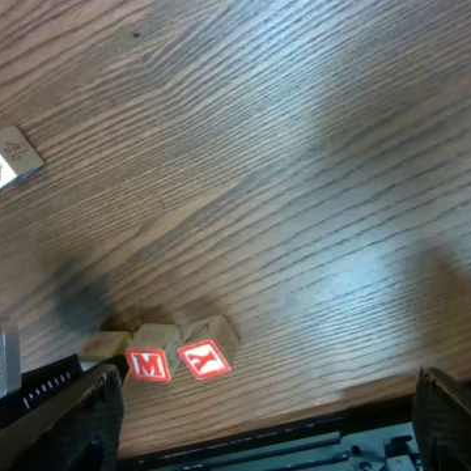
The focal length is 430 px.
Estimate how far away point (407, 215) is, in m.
0.26
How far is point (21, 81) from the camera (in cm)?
26.7
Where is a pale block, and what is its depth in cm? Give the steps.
Pixel: (209, 348)
Endpoints: (182, 357), (237, 339)
Size in the image = sqrt((237 - 182)**2 + (357 - 339)**2) = 58 px
Physical size ~ 4.2 cm
Distance from the camera = focal length * physical size / size in the image = 430 * 4.2 / 58 = 31.1 cm
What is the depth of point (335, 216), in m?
0.27
